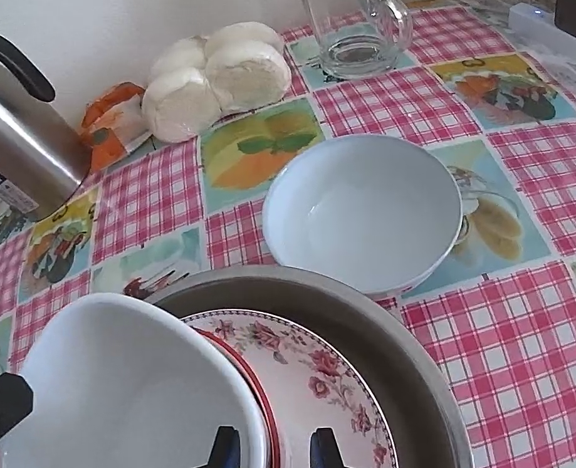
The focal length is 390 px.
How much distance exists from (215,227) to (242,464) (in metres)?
0.24

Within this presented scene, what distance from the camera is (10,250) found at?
1.351 feet

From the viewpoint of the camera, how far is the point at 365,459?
5.72 inches

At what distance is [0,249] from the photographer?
42.6 cm

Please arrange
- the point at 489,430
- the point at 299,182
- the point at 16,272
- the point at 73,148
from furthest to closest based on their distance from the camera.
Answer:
the point at 73,148
the point at 16,272
the point at 299,182
the point at 489,430

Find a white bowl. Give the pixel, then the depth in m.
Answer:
(139, 396), 0.136 m

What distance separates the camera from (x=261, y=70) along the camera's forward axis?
34.4 cm

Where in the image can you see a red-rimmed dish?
(272, 446)

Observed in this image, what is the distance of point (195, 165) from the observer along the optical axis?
1.169 feet

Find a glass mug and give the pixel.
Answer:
(352, 20)

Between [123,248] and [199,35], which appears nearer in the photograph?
[123,248]

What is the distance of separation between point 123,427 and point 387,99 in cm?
33.3

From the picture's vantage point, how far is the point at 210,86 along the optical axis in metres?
0.35

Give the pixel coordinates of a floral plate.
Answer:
[345, 396]

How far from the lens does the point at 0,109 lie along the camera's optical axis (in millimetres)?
319

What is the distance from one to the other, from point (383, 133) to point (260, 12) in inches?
12.52

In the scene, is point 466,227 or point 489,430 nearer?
point 489,430

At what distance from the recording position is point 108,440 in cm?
12.6

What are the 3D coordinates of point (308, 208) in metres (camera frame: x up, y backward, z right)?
(0.017, -0.250, 0.013)

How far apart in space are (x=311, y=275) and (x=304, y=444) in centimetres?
8.3

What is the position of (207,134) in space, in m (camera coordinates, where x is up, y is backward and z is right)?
(0.106, -0.386, -0.081)

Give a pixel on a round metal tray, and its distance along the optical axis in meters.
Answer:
(426, 372), 0.143 meters
